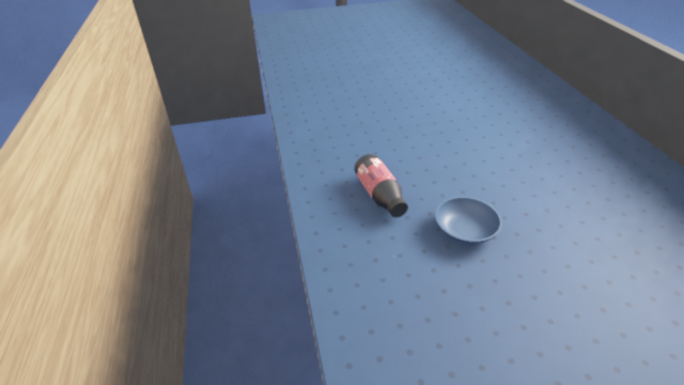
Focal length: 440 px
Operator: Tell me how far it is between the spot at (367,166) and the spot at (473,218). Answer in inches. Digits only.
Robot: 7
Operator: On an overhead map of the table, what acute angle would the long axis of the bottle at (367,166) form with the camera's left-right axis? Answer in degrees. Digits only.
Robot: 69
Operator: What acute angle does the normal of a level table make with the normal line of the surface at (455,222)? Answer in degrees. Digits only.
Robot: 2
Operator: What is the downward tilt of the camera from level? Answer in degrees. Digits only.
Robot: 40
